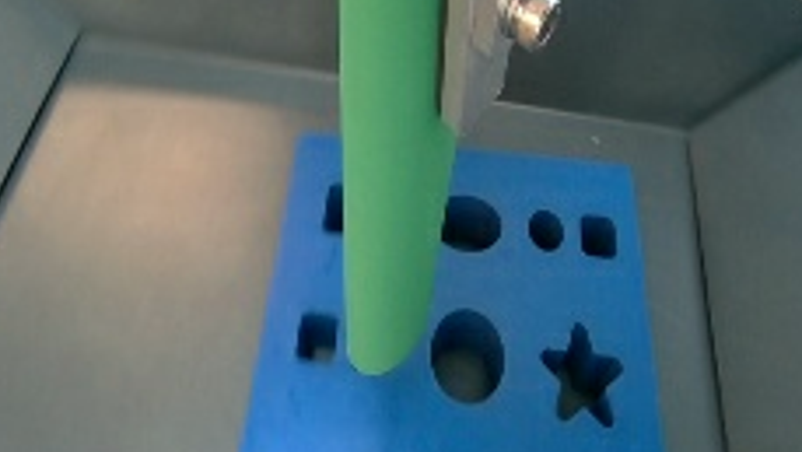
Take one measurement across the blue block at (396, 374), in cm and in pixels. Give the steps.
True size: about 22.6 cm
Edges: (257, 374), (653, 374)
Apparent size = 653 - 257 = 396 px
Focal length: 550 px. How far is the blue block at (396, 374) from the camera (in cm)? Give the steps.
Depth = focal length * true size / apparent size = 550 * 22.6 / 396 = 31.4 cm
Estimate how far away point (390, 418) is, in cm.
30.2
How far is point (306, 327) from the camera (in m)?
0.338
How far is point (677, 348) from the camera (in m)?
0.366
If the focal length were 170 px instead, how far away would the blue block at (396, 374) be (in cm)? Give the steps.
Depth = focal length * true size / apparent size = 170 * 22.6 / 396 = 9.7 cm
